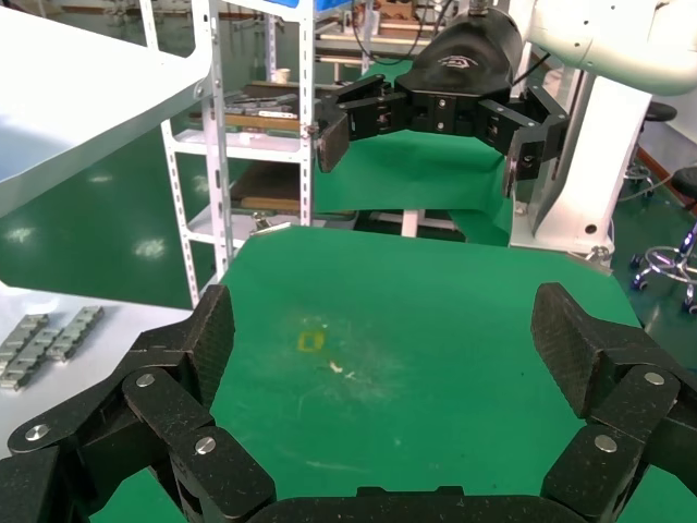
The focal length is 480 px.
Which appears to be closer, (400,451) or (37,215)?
(400,451)

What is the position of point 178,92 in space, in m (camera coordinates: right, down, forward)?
(-0.196, -0.195, 0.545)

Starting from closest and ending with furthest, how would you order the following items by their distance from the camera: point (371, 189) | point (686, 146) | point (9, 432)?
1. point (9, 432)
2. point (371, 189)
3. point (686, 146)

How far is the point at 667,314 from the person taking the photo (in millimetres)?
2465

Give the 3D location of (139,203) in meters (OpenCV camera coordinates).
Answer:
(-1.304, -0.364, 2.959)

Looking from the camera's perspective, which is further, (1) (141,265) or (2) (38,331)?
(1) (141,265)

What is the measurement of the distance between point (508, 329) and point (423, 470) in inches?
10.67

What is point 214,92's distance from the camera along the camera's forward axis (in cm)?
62.3

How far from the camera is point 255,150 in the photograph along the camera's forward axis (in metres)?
1.686

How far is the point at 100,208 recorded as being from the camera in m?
2.882

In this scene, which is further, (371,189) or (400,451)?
(371,189)

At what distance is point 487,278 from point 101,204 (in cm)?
281.0

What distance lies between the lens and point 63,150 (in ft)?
1.224

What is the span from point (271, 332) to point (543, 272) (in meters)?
0.467

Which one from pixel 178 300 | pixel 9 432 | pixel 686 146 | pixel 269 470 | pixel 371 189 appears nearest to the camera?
pixel 269 470

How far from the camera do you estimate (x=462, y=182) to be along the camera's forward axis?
154.5 centimetres

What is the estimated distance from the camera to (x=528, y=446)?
51.3 cm

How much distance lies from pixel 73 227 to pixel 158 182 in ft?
2.215

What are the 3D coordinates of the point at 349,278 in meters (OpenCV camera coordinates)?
(0.001, 0.027, 0.751)

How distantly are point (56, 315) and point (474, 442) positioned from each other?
2.302 ft

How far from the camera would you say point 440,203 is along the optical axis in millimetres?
1611

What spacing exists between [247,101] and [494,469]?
1741 mm

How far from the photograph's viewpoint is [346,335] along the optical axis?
64.3cm
